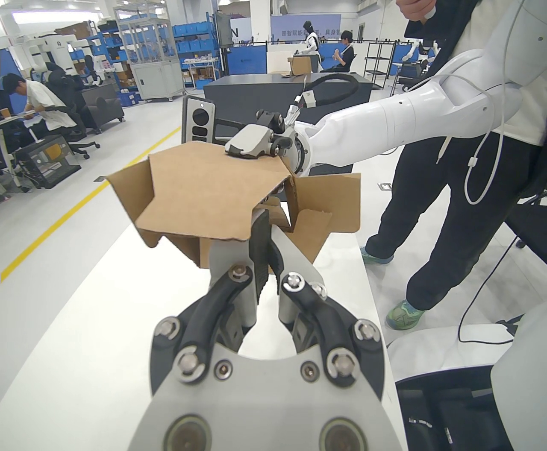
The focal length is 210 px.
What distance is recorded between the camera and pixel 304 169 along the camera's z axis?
295 mm

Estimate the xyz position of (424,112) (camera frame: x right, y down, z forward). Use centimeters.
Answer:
(24.6, -18.0, 30.2)

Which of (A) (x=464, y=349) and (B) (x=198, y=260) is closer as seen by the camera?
(B) (x=198, y=260)

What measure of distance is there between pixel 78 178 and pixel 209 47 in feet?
15.71

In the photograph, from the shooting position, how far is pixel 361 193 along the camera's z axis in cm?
178.6

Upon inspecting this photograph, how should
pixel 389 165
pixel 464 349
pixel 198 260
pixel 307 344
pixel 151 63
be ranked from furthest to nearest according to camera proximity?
pixel 151 63
pixel 389 165
pixel 464 349
pixel 198 260
pixel 307 344

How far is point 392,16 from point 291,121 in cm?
712.4

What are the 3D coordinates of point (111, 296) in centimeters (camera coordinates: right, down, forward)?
(-31.1, 13.8, 39.7)

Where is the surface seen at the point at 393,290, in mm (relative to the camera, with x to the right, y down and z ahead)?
(703, 343, 1107)

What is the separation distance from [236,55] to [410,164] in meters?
6.22

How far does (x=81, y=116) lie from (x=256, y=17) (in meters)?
4.64

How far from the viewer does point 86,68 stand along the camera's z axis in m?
3.35

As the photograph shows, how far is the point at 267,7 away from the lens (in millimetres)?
4540

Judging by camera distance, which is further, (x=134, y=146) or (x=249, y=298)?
(x=134, y=146)

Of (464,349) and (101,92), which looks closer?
(464,349)

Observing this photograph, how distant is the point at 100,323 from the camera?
35.7 cm

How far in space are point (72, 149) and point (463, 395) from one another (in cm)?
403.8

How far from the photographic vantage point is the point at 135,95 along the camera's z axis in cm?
466.8

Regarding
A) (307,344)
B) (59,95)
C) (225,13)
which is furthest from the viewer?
(225,13)

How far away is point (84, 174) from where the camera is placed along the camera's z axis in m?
2.25

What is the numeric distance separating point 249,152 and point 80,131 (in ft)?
12.38

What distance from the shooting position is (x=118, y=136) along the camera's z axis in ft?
10.27

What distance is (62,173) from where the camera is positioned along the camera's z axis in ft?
7.14
